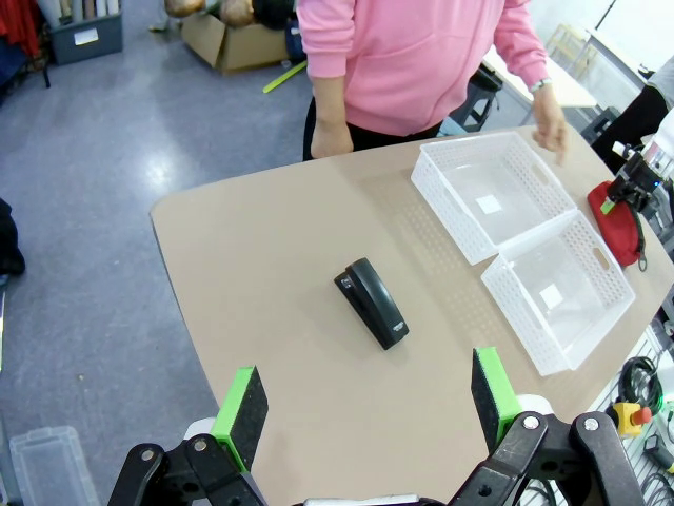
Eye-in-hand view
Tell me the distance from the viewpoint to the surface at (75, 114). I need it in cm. 169.0
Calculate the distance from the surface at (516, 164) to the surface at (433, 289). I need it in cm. 38.8
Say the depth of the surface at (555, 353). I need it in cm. 48.1
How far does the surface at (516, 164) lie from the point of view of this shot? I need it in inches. 29.1
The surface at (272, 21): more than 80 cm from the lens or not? Yes.
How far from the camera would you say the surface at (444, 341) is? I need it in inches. 20.4
